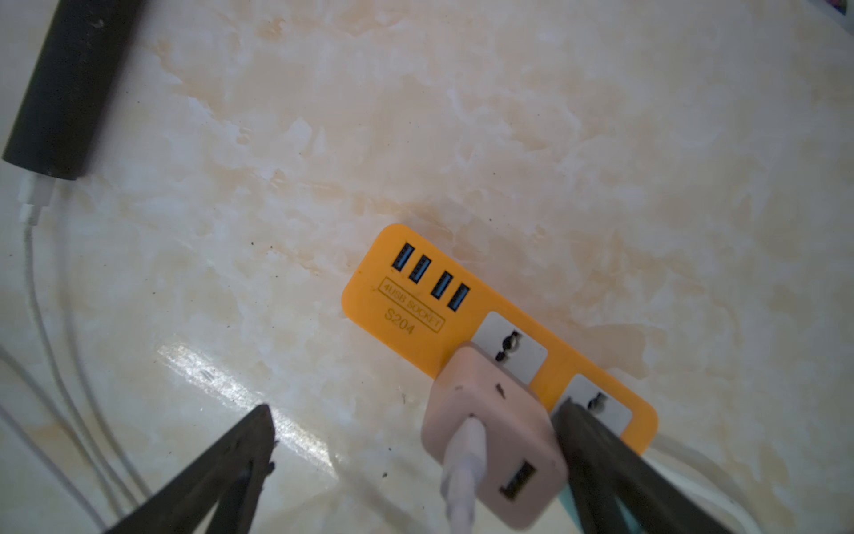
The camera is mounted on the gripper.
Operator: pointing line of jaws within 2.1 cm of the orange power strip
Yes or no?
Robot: yes
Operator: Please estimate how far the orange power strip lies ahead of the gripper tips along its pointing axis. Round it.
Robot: 5 cm
